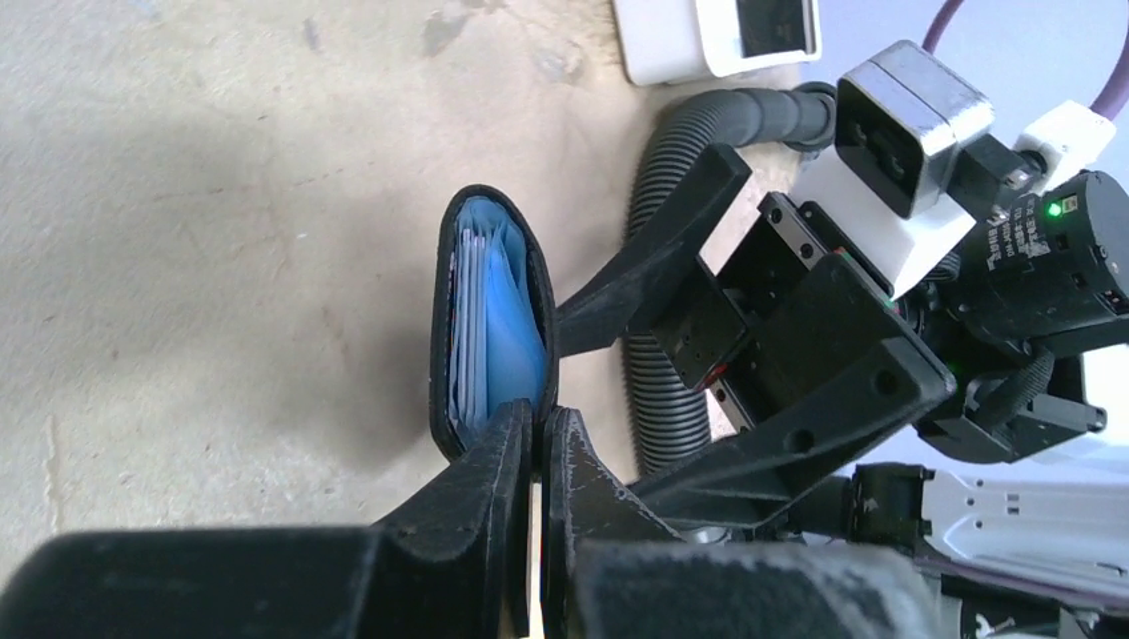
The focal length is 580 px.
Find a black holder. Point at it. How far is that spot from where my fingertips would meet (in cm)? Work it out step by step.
Where the fingertips would meet: at (543, 417), depth ~ 14.8 cm
Black holder: at (441, 346), depth ~ 14.2 cm
Ahead = object depth - fingertip depth = 14.2 - 14.8 = -0.6 cm
Right of the fingertips ~ -2.5 cm
Down from the fingertips ~ -1.8 cm
Straight-line distance = sqrt(ahead**2 + right**2 + down**2) = sqrt((-0.6)**2 + (-2.5)**2 + (-1.8)**2) = 3.1 cm
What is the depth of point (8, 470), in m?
0.146
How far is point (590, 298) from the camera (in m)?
0.238
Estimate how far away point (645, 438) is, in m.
0.368
